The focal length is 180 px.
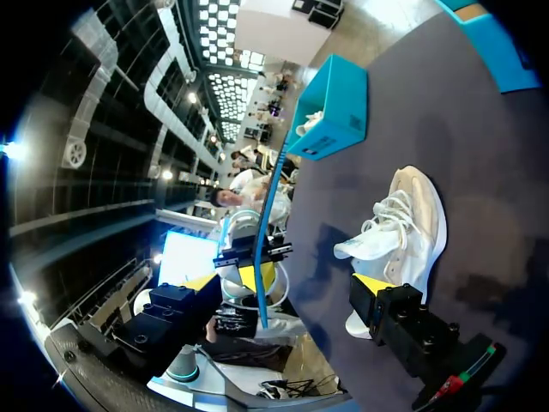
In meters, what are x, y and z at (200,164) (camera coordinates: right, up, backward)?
(-3.988, 2.155, -7.491)

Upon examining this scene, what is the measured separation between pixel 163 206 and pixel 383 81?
323.10 inches

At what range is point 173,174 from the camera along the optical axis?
6652mm

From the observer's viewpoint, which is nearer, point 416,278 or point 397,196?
point 416,278

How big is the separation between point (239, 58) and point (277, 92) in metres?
2.144

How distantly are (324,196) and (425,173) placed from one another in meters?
0.412

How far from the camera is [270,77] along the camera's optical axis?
18.705ft

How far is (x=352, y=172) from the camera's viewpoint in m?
0.502

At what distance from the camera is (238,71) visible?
5536 mm

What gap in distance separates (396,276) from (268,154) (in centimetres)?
263.0

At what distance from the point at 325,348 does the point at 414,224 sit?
44.0cm

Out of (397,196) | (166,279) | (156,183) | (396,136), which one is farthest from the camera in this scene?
(156,183)

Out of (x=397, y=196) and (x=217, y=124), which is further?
(x=217, y=124)

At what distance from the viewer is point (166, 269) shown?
159.0 centimetres

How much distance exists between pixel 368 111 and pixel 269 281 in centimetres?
52.5

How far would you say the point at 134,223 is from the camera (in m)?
4.959

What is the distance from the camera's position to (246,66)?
5325 mm

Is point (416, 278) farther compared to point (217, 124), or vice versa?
point (217, 124)

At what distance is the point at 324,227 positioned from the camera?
607mm

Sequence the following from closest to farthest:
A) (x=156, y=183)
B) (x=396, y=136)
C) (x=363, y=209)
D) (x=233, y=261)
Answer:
1. (x=233, y=261)
2. (x=396, y=136)
3. (x=363, y=209)
4. (x=156, y=183)

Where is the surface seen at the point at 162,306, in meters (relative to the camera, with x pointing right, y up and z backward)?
(-0.058, -0.045, -0.061)

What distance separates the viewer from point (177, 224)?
20.742ft

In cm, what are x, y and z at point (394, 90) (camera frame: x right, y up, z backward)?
(28.2, 31.6, -33.2)
